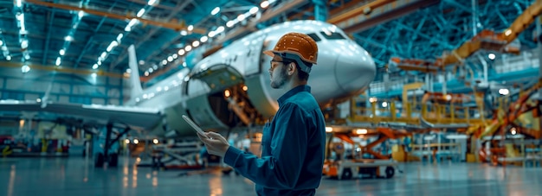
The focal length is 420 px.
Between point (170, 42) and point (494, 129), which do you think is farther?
point (170, 42)

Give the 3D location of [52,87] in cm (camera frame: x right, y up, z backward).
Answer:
(-345, 16, -669)

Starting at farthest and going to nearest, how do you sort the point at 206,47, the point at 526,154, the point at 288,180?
1. the point at 526,154
2. the point at 206,47
3. the point at 288,180

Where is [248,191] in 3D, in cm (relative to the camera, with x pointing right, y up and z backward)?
(-39, -164, -744)

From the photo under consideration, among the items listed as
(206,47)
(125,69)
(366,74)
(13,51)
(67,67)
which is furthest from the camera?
(206,47)

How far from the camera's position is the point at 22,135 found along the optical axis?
1012 centimetres

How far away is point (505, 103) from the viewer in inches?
722

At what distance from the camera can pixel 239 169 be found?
2.04 m

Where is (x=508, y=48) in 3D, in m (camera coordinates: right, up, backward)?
(10.84, 2.25, -19.34)

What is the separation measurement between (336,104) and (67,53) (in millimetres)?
5548

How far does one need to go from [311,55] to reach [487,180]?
8.98 m

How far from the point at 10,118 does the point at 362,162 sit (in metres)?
8.00

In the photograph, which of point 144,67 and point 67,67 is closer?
point 67,67

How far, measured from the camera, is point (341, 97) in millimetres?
8922

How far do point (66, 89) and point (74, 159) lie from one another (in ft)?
56.4

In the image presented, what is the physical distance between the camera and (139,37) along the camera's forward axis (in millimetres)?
15727

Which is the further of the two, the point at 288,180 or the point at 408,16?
the point at 408,16

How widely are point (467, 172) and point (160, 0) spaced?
13283mm

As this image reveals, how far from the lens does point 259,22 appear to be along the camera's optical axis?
910 inches

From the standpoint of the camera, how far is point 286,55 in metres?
2.20

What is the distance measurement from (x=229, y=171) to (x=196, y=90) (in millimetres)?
2503

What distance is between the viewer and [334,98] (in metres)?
8.95

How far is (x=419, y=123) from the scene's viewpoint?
1255 centimetres
